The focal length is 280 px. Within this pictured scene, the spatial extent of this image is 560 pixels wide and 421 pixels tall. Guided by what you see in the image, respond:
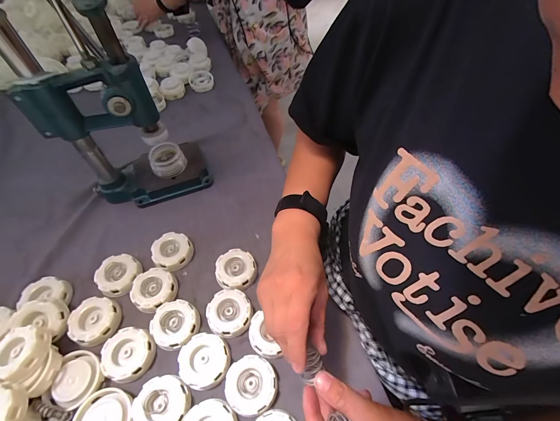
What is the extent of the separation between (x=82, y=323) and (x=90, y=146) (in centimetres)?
26.6

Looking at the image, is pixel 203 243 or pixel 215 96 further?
pixel 215 96

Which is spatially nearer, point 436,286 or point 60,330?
point 436,286

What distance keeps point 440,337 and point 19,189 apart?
0.718m

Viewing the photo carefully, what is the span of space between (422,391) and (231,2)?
41.27 inches

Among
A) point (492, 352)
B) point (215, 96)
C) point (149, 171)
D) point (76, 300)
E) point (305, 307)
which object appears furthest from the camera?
point (215, 96)

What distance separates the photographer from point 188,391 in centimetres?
33.6

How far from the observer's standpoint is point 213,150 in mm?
606

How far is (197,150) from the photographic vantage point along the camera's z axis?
587 millimetres

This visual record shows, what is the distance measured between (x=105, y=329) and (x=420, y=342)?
1.263 ft

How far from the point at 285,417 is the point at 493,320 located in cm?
24.7

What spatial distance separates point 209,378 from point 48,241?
380 mm

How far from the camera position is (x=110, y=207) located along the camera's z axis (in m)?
0.518

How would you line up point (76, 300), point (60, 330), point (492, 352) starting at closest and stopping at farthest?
point (492, 352), point (60, 330), point (76, 300)

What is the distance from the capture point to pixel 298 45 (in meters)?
0.936

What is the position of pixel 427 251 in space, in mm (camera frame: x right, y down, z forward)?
(112, 31, 210)

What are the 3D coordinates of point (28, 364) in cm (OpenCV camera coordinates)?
(-29.1, 17.8, 32.1)

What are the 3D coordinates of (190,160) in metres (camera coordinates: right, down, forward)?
(-0.178, -0.099, 0.550)

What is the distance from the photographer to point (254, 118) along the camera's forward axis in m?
0.706

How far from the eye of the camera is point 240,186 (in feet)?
1.801

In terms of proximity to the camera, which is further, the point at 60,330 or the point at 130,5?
the point at 130,5

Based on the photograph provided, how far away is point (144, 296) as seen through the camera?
1.308ft

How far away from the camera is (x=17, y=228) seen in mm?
489
